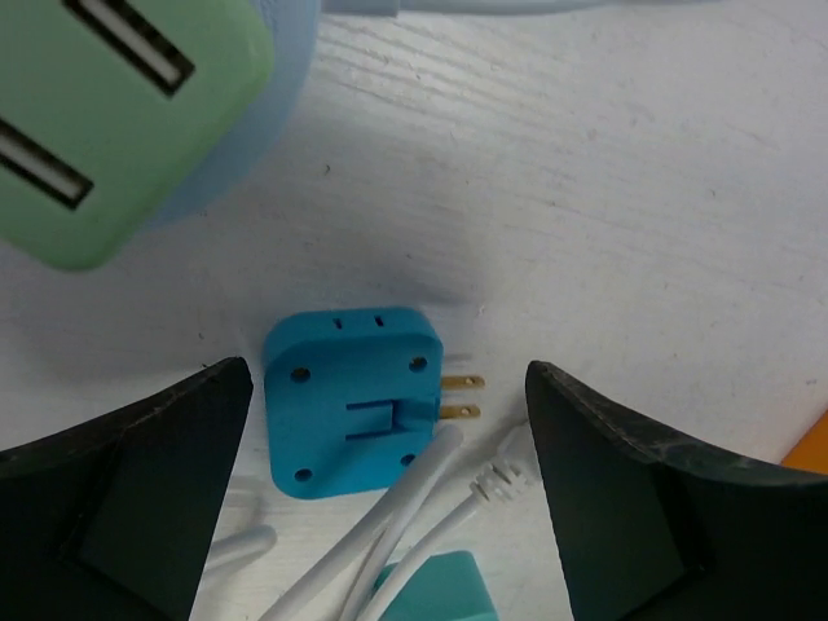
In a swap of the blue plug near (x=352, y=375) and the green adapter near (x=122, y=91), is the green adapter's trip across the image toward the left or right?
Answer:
Right.
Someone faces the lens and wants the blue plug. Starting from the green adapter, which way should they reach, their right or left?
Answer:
Left.
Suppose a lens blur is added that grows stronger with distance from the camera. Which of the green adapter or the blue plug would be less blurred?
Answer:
The green adapter.
